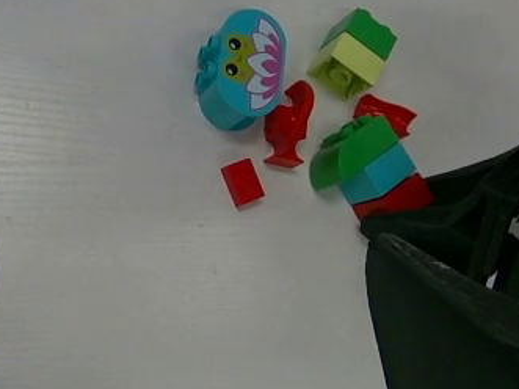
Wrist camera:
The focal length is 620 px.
From the fingertips, the distance to the red lego at x=286, y=126 comes to 210 mm.
Measured against the claw, the green lego at x=369, y=135 lies right.
In the pointing direction, the distance still to close between the jaws and the green lego at x=369, y=135 is 156 mm.
